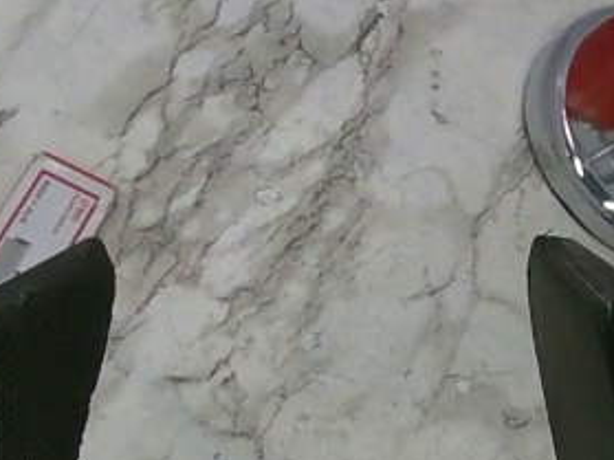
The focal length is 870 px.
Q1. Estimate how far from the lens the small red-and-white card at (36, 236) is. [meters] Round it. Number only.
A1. 0.35

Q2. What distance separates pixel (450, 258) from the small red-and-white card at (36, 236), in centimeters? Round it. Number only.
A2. 18

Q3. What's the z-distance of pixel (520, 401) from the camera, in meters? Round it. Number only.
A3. 0.40

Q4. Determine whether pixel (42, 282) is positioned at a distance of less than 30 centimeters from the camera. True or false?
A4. true

